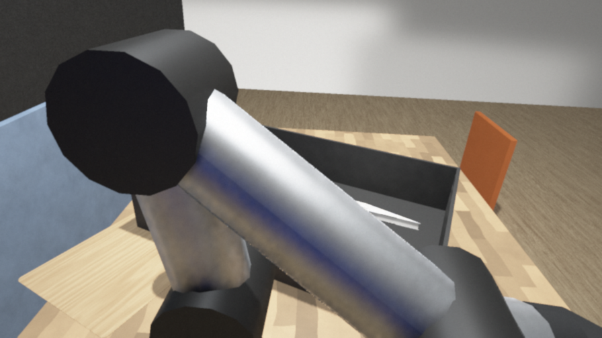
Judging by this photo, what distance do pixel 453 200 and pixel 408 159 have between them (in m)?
0.191

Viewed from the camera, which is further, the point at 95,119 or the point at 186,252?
the point at 186,252

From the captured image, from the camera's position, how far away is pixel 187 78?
25.5cm

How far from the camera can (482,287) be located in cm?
29.0

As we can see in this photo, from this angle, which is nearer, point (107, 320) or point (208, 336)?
point (208, 336)

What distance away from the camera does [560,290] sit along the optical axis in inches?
76.18

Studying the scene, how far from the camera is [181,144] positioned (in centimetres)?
25.4

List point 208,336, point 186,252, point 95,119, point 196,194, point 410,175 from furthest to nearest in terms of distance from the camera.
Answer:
point 410,175
point 208,336
point 186,252
point 196,194
point 95,119

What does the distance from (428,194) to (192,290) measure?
68.6 centimetres

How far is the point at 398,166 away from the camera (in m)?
0.892

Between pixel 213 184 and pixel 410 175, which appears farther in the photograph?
pixel 410 175

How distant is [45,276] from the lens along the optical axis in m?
0.641

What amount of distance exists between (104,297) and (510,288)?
0.715m

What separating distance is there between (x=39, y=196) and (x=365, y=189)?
81.4 centimetres

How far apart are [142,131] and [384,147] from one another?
1048 mm

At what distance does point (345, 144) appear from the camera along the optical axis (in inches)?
36.60

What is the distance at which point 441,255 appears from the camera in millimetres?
318

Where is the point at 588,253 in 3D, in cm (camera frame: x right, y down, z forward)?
(175.7, 51.9, 221.9)

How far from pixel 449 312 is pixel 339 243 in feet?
0.314

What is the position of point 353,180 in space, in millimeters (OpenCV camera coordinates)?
(138, 31, 962)

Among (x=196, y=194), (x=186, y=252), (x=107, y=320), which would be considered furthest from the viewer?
(x=107, y=320)

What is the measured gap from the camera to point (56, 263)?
670mm

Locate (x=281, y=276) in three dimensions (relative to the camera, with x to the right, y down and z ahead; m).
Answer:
(-0.035, 0.192, 0.649)
